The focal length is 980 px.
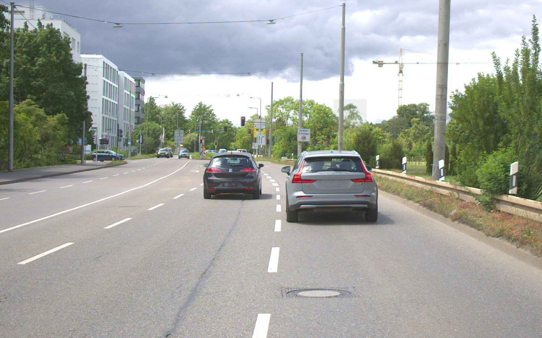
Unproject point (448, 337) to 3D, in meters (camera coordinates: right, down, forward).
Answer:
(1.45, 1.36, 8.01)

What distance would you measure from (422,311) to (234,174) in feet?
66.2

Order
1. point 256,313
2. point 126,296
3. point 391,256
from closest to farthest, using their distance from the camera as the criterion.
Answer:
point 256,313
point 126,296
point 391,256

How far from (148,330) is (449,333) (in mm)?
2488

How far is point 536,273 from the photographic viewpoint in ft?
39.0

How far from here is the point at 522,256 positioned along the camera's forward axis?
1339cm

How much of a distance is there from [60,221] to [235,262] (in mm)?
8386

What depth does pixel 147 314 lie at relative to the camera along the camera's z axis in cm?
904

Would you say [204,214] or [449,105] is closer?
[204,214]

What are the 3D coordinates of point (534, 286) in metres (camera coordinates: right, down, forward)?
(2.87, 1.28, 10.69)

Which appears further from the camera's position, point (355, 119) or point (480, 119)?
point (355, 119)

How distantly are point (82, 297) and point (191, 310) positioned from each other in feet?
4.36

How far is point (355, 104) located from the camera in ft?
195

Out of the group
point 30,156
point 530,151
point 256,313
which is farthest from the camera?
point 30,156

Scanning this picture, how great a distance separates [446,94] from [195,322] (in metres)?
18.2

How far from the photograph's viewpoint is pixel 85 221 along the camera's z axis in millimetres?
20210

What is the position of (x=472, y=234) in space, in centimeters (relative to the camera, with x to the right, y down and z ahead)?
(352, 114, 1718)

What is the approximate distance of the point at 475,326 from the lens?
27.6ft

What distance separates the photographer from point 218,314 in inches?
353

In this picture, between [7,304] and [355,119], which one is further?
[355,119]

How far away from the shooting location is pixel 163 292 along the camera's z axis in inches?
405

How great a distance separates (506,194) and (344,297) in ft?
26.7

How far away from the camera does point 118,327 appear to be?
8319 mm
